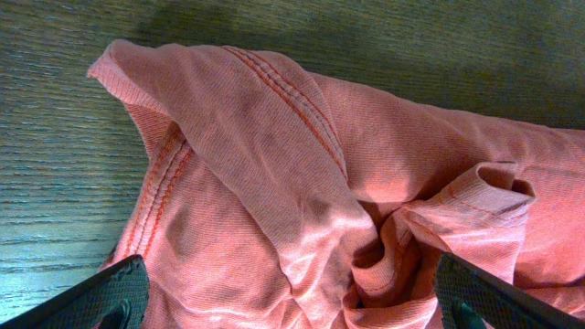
The end effector points straight at the cloth near 322,181 after shifting 0.4 inches right and 1.1 inches up.
The cloth near 322,181 lies at roughly 3.6 inches from the camera.
